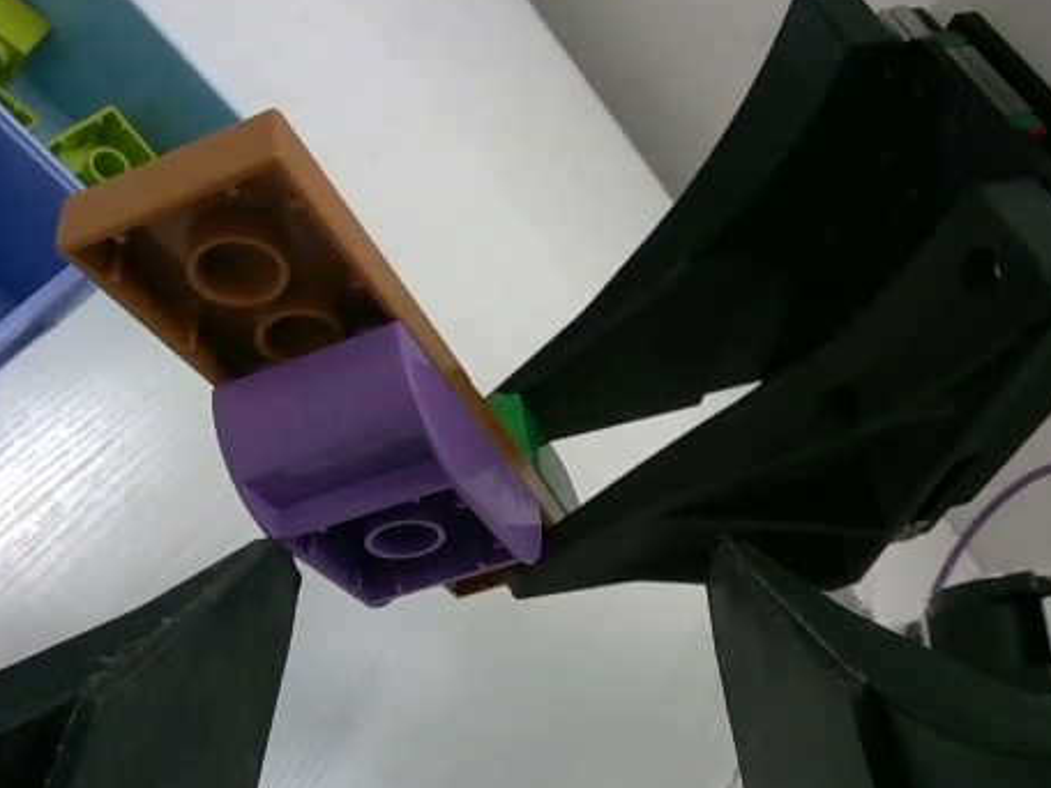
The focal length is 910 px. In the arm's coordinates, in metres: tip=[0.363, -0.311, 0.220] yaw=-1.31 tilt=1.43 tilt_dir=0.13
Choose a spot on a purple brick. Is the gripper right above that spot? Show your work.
Purple brick: at (381, 473)
Spot straight below the gripper: (407, 600)
Error right in the image ~ -0.028 m
Error up in the image ~ 0.005 m
Image right, in the arm's axes = (cos(yaw), sin(yaw)) = (cos(-1.31), sin(-1.31)) = (0.258, -0.966)
Image up, in the arm's axes = (-sin(yaw), cos(yaw)) = (0.966, 0.258)
Move = error right * image right + error up * image up = -0.028 * (0.258, -0.966) + 0.005 * (0.966, 0.258) = (-0.002, 0.028) m
New position = tip + move = (0.363, -0.311) + (-0.002, 0.028) = (0.361, -0.283) m
Distance to move = sqrt((-0.002)**2 + 0.028**2) = 0.028 m
Lined up (within 0.02 m)? 0.028 >= 0.02, so no
